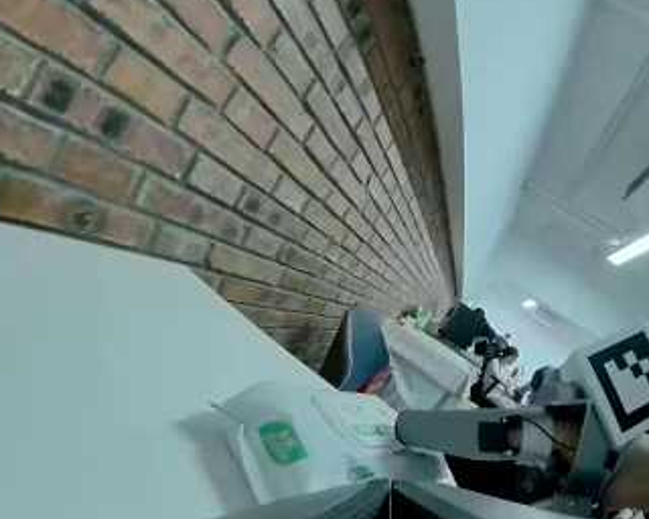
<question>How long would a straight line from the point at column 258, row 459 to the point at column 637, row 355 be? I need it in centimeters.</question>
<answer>24.2 centimeters</answer>
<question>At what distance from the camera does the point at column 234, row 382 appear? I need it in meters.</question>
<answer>0.291 meters</answer>
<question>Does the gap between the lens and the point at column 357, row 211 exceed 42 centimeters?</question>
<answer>yes</answer>
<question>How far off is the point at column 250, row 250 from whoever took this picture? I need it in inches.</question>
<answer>26.6 inches</answer>
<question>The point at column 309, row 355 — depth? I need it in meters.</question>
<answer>1.176 meters</answer>
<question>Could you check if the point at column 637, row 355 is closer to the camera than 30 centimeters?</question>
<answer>yes</answer>
